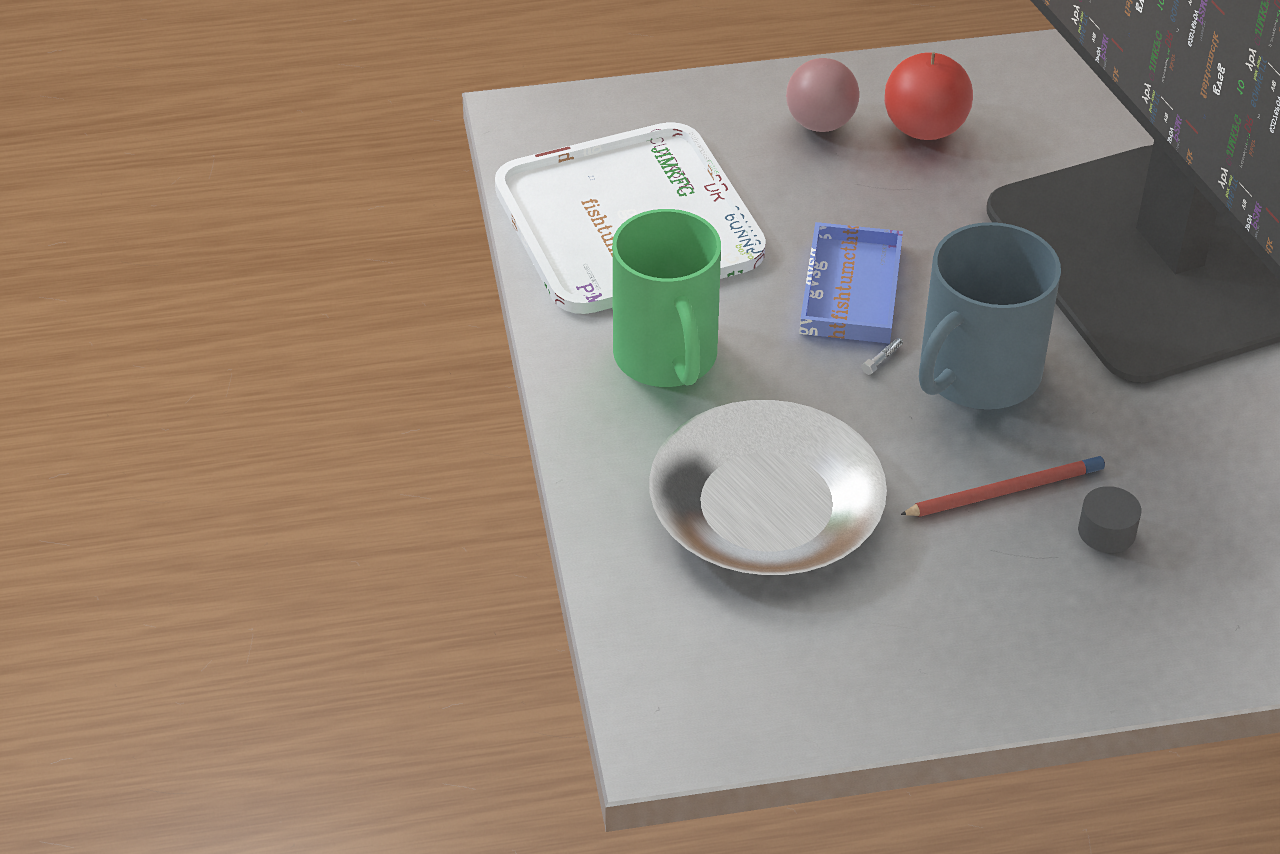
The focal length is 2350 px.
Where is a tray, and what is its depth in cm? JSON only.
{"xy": [610, 189], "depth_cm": 178.3}
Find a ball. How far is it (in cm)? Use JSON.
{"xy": [822, 94], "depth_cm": 179.4}
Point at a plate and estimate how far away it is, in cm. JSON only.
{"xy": [767, 487], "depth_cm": 157.0}
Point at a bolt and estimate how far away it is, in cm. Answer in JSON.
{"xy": [880, 357], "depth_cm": 165.1}
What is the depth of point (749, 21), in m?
3.159
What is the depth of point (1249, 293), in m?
1.694
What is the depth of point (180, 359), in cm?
270.8
